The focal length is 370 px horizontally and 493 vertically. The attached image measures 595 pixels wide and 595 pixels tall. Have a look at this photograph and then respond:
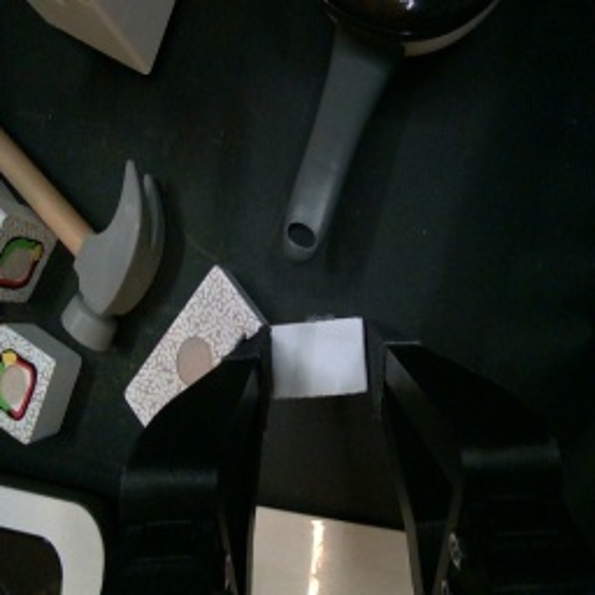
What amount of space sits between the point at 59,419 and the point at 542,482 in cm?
22.2

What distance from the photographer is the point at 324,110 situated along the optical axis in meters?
0.16

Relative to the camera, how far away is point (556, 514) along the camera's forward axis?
0.07 meters

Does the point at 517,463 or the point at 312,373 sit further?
the point at 312,373

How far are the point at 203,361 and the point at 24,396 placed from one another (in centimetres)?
9.5

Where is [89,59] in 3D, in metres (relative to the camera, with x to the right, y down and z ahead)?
(-0.125, -0.105, 0.215)

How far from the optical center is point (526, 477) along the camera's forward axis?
0.233ft

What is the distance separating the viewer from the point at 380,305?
0.596ft

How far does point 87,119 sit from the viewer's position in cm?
21.2

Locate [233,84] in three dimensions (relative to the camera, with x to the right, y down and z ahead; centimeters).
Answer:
(-3.6, -8.7, 20.0)

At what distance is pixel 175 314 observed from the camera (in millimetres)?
198

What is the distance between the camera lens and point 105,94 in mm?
211

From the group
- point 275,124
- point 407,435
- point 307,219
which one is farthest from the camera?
point 275,124

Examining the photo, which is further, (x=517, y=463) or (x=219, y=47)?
(x=219, y=47)

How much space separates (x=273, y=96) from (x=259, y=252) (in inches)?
2.51

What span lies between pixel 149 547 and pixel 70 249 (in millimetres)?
161

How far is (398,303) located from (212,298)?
0.09 metres

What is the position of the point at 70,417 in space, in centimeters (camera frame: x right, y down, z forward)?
(-12.8, 5.1, 20.3)

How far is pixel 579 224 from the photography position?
170 mm

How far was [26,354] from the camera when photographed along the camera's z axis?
7.33 inches

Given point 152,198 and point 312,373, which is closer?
point 312,373

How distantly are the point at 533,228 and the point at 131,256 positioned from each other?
0.636ft

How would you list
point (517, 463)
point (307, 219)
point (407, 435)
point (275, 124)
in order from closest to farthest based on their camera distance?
1. point (517, 463)
2. point (407, 435)
3. point (307, 219)
4. point (275, 124)
